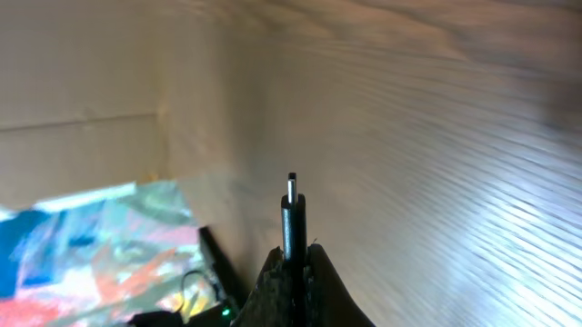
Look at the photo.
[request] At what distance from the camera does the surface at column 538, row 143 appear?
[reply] 10.7 cm
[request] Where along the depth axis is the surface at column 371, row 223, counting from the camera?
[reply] 19.0 cm
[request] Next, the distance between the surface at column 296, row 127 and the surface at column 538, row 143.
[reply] 16.4 cm
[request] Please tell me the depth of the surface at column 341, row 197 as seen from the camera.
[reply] 21.1 cm
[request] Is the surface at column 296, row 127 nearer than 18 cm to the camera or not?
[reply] nope
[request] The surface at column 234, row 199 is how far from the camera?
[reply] 41.9 cm
